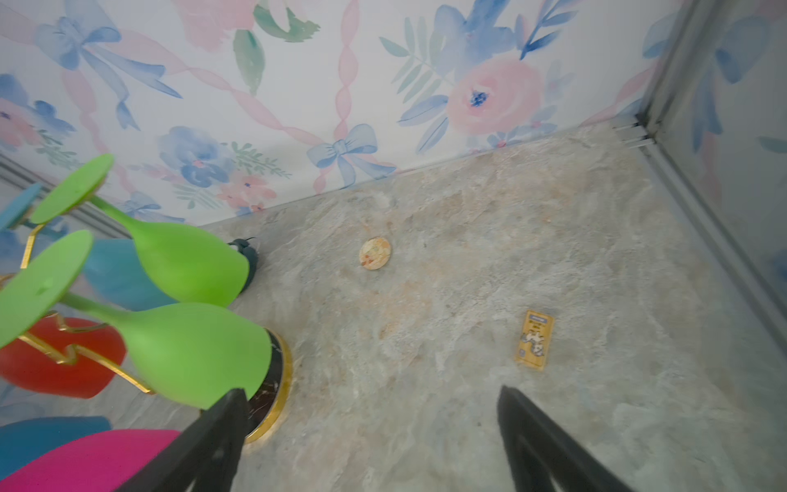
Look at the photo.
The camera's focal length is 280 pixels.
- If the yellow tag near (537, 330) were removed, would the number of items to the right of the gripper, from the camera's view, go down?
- yes
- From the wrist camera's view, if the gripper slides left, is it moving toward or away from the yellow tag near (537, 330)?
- away from
